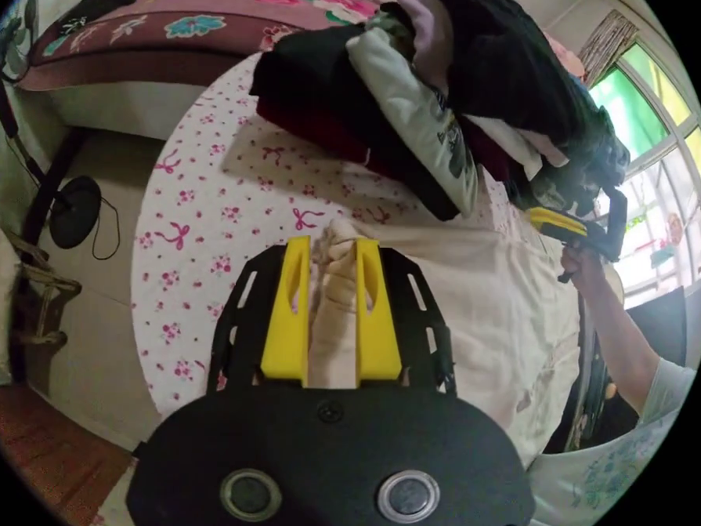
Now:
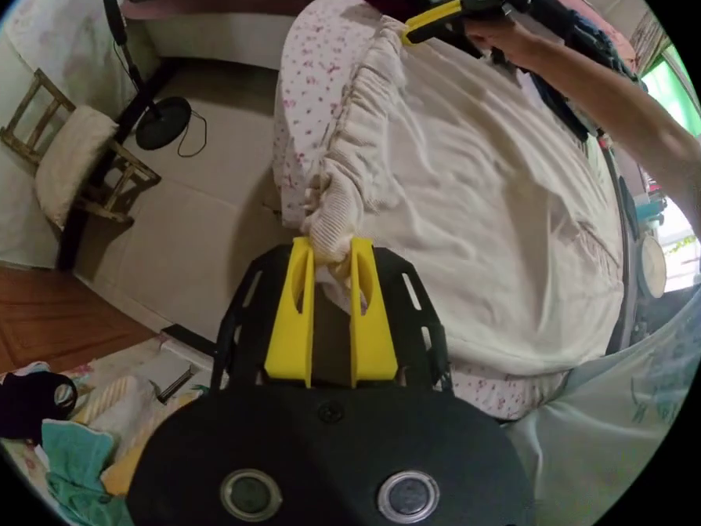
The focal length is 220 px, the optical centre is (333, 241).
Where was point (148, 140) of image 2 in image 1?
[62, 236]
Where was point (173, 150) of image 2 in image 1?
[88, 251]
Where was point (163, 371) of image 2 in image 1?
out of view
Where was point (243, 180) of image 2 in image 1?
hidden
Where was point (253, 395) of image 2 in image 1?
on the gripper
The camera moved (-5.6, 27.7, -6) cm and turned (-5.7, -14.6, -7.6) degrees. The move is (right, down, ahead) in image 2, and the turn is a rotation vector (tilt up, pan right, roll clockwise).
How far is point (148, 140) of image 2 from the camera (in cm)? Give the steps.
Same point in image 1: (62, 236)
Lens distortion: too large to triangulate
Depth ≈ 78.6 cm
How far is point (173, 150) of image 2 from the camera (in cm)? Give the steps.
Same point in image 1: (88, 251)
Lens distortion: too large to triangulate
Depth ≈ 82.1 cm
